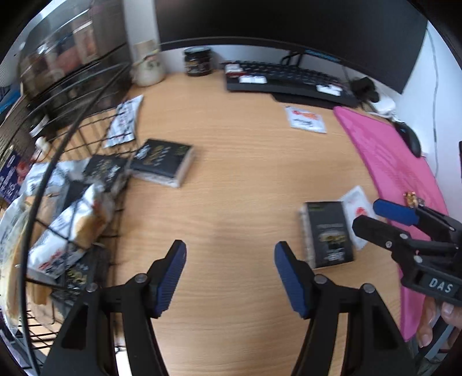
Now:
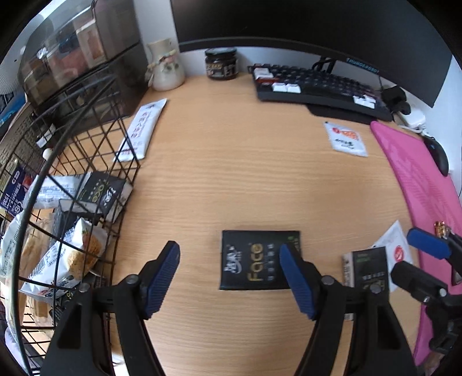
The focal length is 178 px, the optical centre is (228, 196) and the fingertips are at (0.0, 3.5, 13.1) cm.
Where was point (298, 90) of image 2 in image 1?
[263, 81]
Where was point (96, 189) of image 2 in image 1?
[99, 168]
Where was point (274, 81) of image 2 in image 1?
[242, 74]
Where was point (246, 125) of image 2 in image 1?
[215, 111]
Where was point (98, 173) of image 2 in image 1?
[98, 156]
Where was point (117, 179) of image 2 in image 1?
[119, 158]
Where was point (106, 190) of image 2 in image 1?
[109, 168]
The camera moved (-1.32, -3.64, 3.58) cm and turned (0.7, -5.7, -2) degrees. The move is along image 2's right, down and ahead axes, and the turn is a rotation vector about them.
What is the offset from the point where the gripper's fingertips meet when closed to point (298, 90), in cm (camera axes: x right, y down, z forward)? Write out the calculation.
Same point in image 1: (263, 81)
Lens distortion: too large to triangulate
Depth by eye ≈ 23.9 cm
Right of the camera ≈ 11.4 cm
Down from the camera ≈ -17.5 cm
Offset = (right, down, depth) - fingertips = (11.4, -17.5, 23.9) - (0.0, 3.5, 13.1) = (11.4, -21.0, 10.8) cm
Would the fingertips close on that exact spot? no
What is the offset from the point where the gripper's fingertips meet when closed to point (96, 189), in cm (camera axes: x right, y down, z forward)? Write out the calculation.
Same point in image 1: (99, 168)
Lens distortion: too large to triangulate
Depth by eye ≈ 15.6 cm
Right of the camera ≈ -14.7 cm
Down from the camera ≈ -0.8 cm
Offset = (right, down, depth) - fingertips = (-14.7, -0.8, 15.6) - (0.0, 3.5, 13.1) = (-14.7, -4.3, 2.5) cm
Would the fingertips close on that exact spot? no
